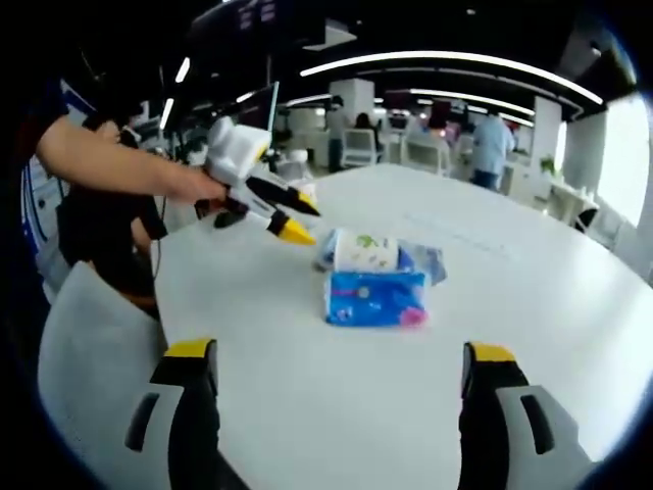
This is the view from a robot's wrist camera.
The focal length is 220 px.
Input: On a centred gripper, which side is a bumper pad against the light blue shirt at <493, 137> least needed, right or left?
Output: left
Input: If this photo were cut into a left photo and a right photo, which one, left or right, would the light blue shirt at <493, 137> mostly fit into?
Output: right
